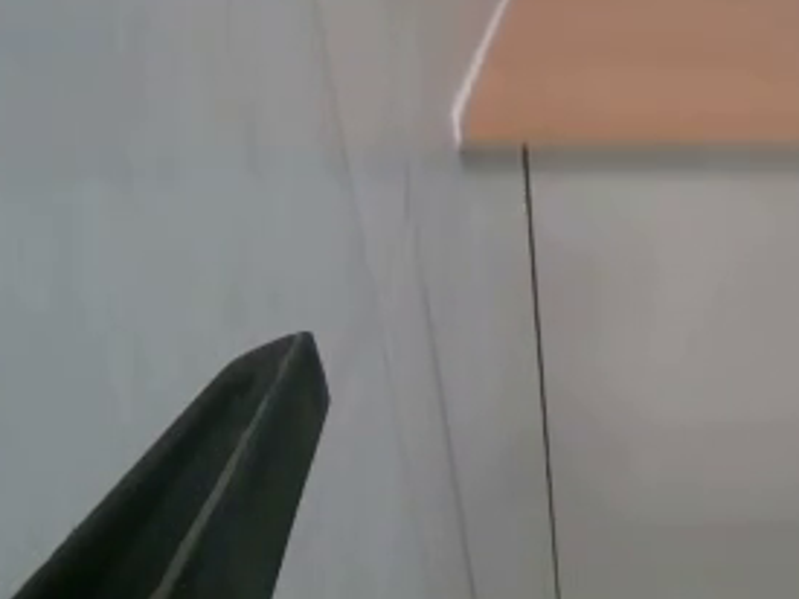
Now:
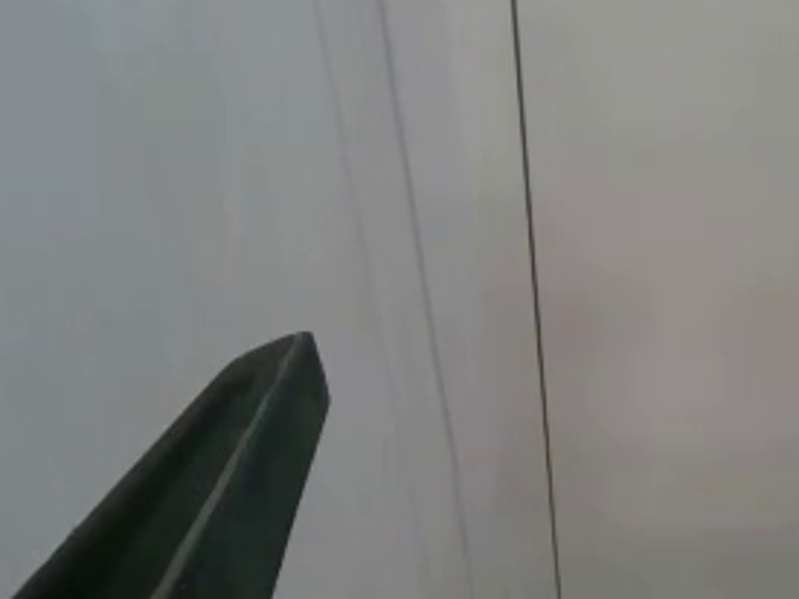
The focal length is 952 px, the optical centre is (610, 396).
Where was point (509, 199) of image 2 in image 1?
[524, 466]
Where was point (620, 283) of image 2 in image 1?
[616, 520]
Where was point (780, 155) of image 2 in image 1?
[745, 436]
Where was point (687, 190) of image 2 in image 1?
[669, 459]
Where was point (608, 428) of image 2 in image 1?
out of view
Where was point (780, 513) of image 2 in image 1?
out of view
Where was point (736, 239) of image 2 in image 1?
[711, 491]
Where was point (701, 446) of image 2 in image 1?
out of view
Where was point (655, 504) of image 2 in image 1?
out of view
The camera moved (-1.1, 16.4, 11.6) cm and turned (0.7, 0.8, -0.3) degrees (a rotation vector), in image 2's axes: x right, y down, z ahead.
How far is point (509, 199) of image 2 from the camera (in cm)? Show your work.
In image 1: (524, 466)
Lens distortion: small
Without the rotation = (524, 466) rotated by (-0.7, -0.8, 0.3) degrees = (510, 477)
Disparity in y = 477 − 199 = 278 px
Pixels from centre = 477 − 396 = 81 px
Depth = (focal length × move down − pixels from centre × move ahead) ÷ disparity = (952 × 16.4 − 81 × 11.6) ÷ 278 = (15612.8 − 939.6) ÷ 278 = 14673.2 ÷ 278 = 52.8 cm
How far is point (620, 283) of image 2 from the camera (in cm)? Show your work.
In image 1: (616, 520)
Lens distortion: small
Without the rotation = (616, 520) rotated by (-0.7, -0.8, 0.3) degrees = (602, 532)
Disparity in y = 532 − 283 = 249 px
Pixels from centre = 532 − 396 = 136 px
Depth = (focal length × move down − pixels from centre × move ahead) ÷ disparity = (952 × 16.4 − 136 × 11.6) ÷ 249 = (15612.8 − 1577.6) ÷ 249 = 14035.2 ÷ 249 = 56.4 cm
